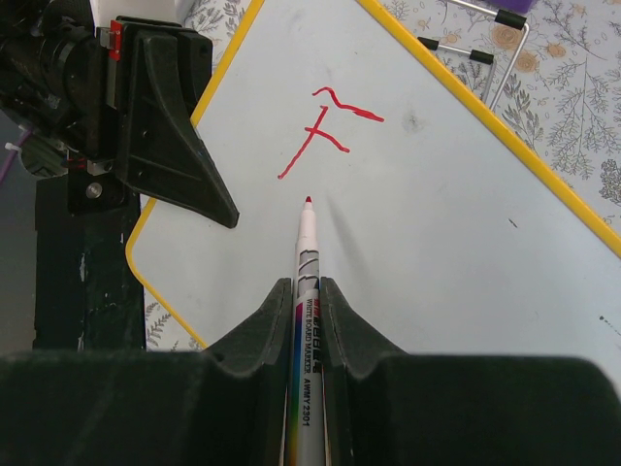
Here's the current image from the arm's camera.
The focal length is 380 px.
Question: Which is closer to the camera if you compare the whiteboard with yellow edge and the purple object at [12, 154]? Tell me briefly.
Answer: That would be the whiteboard with yellow edge.

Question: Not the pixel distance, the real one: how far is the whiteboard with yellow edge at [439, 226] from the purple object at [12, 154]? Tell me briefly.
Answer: About 52.0 cm.

